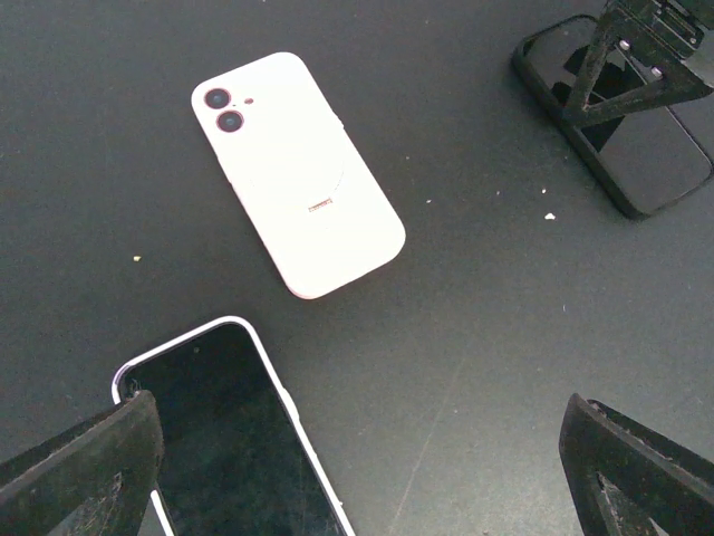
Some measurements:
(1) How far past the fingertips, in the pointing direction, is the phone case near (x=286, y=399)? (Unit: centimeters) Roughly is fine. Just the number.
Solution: 10
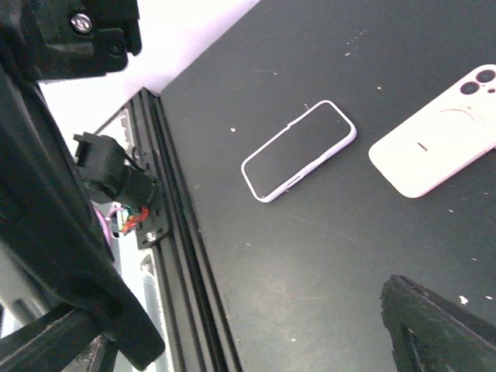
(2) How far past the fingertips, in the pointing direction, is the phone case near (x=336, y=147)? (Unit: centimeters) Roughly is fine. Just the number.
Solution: 28
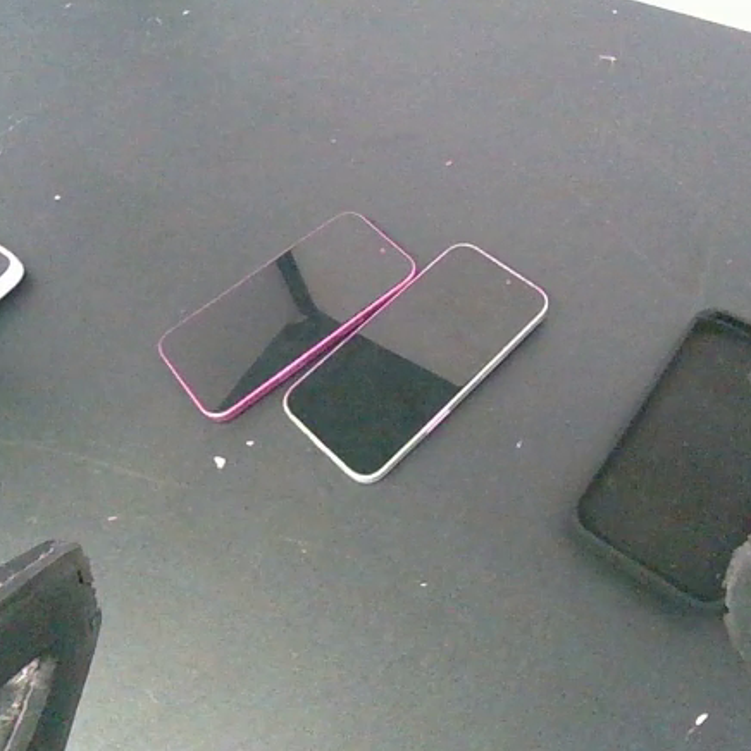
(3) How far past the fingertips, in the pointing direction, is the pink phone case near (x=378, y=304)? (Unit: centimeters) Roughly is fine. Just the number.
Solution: 28
